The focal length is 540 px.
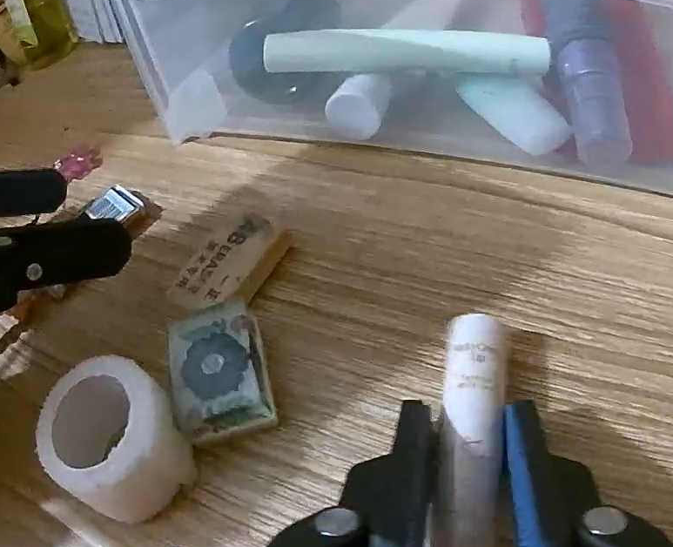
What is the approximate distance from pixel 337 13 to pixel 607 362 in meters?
0.131

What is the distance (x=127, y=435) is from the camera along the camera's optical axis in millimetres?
116

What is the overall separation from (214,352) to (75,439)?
46mm

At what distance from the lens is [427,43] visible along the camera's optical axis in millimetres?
152

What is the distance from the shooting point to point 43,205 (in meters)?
0.203

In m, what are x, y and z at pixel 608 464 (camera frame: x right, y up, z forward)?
(0.063, -0.046, 0.110)

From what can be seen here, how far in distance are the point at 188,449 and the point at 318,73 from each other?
12.7 centimetres

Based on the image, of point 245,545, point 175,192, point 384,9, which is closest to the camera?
point 245,545

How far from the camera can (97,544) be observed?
0.414ft

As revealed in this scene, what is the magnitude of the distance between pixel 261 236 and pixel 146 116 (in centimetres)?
13.9

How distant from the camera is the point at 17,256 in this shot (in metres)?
0.133

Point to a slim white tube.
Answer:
[474, 369]

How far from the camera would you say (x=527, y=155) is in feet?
0.563

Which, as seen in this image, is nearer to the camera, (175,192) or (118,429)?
(118,429)

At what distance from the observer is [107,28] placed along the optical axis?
0.332 m

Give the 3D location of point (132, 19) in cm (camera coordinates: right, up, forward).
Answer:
(-8.4, 9.6, 18.3)

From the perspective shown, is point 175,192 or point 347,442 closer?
point 347,442

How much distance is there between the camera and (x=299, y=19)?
6.38 inches
